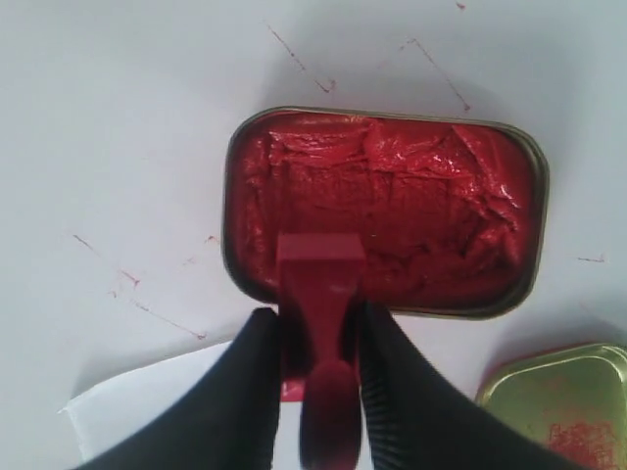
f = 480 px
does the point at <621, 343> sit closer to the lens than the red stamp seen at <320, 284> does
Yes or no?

no

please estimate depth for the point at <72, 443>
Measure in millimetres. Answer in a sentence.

Seen from the camera, the point at <72, 443> lies at a depth of 241 millimetres.

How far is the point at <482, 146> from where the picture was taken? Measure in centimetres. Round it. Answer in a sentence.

Seen from the camera, the point at <482, 146> lies at a depth of 21 centimetres.

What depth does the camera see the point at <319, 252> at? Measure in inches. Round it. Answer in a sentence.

The distance from the camera to the point at <319, 252> is 5 inches.

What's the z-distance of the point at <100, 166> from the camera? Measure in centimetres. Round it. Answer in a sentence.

In this image, the depth of the point at <100, 166> is roughly 22 centimetres.

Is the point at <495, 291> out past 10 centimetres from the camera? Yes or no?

yes

